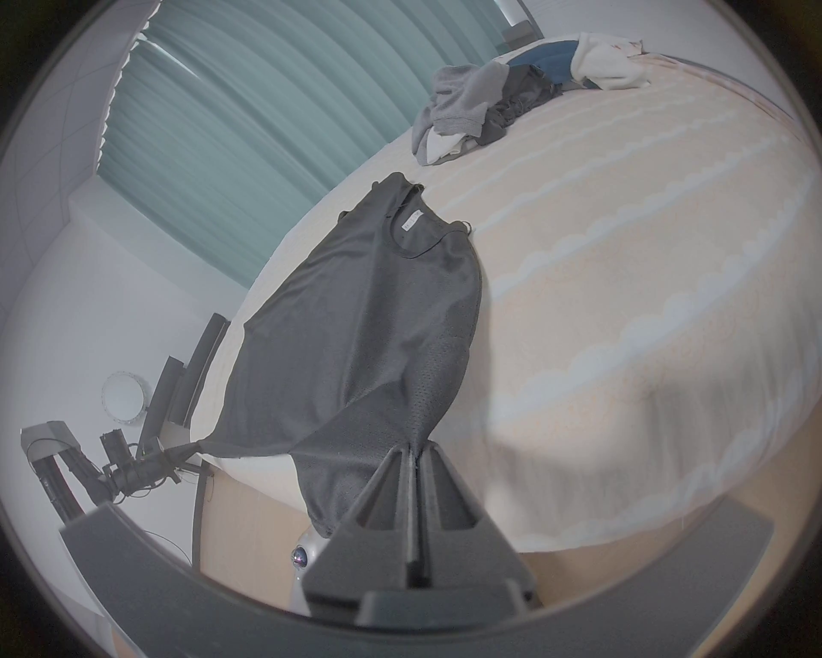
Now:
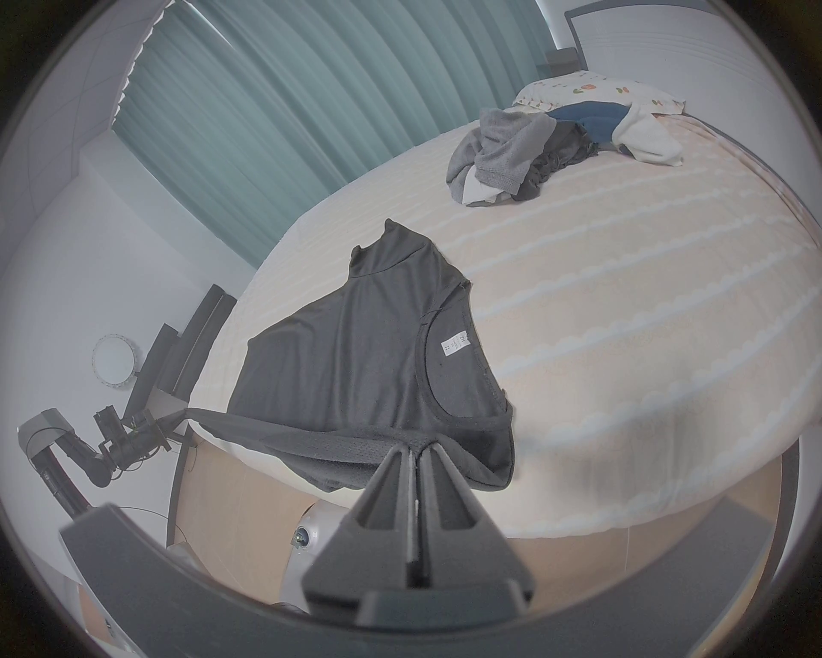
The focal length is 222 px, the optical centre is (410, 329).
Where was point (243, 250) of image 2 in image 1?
[238, 276]
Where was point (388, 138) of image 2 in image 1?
[362, 141]
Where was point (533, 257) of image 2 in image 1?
[506, 180]
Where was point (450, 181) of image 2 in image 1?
[415, 151]
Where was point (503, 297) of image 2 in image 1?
[477, 222]
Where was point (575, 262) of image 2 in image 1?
[555, 170]
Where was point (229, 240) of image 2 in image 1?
[225, 268]
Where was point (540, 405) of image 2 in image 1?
[550, 325]
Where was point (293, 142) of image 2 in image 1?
[271, 160]
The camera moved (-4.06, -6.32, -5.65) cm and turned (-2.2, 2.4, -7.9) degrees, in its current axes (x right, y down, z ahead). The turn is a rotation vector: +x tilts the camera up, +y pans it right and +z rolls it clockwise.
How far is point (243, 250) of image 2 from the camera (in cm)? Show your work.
In image 1: (238, 276)
Lens distortion: too large to triangulate
Depth ≈ 202.8 cm
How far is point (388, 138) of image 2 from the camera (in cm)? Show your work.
In image 1: (362, 141)
Lens distortion: too large to triangulate
Depth ≈ 114.3 cm
